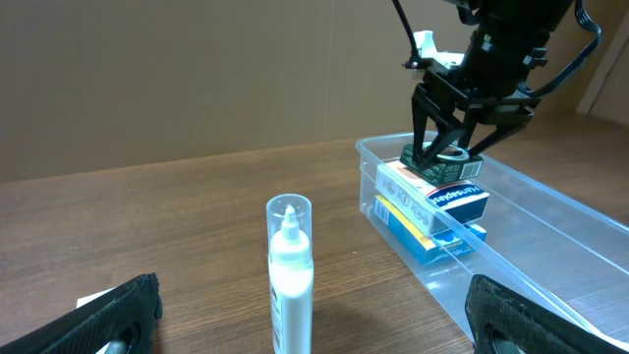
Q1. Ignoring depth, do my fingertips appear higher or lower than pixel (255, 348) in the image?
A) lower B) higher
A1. B

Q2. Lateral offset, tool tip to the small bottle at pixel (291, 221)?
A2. left 1.4 cm

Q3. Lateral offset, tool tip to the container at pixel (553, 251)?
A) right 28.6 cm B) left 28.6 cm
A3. A

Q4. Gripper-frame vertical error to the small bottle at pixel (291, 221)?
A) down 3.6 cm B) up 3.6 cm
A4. A

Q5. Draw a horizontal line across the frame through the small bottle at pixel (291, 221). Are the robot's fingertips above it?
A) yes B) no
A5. B

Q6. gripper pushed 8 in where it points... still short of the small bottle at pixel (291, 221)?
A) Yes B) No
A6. B

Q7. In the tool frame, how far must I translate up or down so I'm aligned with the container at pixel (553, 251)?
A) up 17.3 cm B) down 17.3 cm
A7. B

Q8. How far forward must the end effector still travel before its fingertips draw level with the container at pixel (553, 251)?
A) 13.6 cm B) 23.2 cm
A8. B

